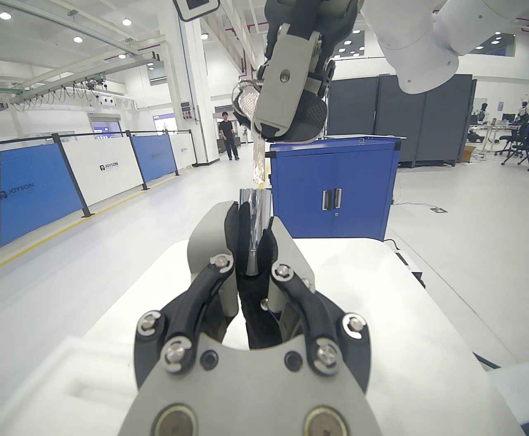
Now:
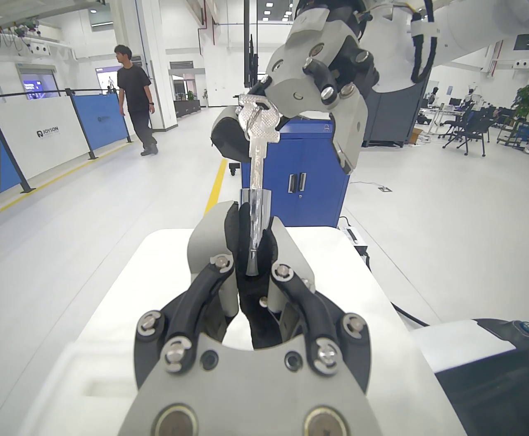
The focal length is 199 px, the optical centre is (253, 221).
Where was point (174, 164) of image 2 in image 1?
[214, 193]
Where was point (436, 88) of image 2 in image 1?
[485, 104]
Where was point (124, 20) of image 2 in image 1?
[175, 73]
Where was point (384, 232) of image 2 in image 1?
[442, 258]
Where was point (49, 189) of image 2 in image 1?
[106, 214]
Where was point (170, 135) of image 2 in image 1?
[212, 168]
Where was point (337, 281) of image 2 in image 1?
[379, 297]
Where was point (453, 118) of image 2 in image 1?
[508, 133]
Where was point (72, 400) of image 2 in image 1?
[54, 395]
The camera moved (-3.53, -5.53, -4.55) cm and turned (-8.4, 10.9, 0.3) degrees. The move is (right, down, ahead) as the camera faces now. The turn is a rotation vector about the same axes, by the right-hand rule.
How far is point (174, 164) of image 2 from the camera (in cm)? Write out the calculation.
In image 1: (214, 193)
Lens distortion: small
Without the rotation = (214, 193) rotated by (8.4, -10.9, -0.3) degrees = (170, 160)
Disparity in x = 170 - 174 = -4 px, too small to triangulate
Depth by eye ~ 316.6 cm
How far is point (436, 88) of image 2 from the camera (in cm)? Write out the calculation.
In image 1: (485, 104)
Lens distortion: too large to triangulate
Depth by eye ~ 484.8 cm
